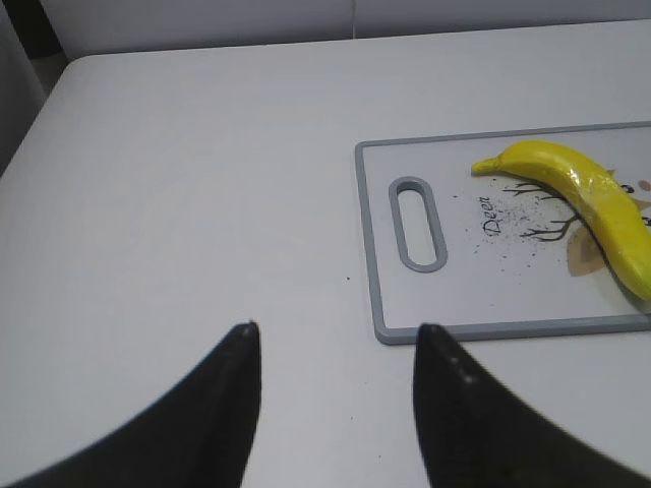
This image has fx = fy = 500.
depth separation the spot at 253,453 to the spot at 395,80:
26.0 cm
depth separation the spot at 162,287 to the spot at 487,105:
12.9 cm
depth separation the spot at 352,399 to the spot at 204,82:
26.1 cm
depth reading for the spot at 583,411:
33.7 cm
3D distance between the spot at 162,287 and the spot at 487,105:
38.6 cm
